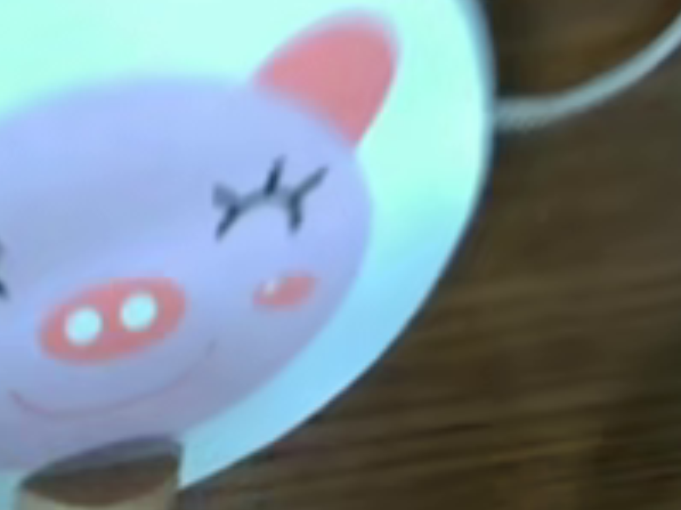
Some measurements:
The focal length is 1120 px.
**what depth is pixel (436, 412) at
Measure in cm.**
Around 9.9 centimetres.

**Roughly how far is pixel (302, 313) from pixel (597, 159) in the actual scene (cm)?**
Around 2.6 centimetres.

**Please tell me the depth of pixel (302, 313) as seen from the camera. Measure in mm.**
Around 76 millimetres.

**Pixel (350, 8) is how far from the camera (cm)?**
Around 6.2 centimetres.

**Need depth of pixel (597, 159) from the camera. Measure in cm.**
Around 8.6 centimetres.

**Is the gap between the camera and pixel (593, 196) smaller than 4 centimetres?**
No.

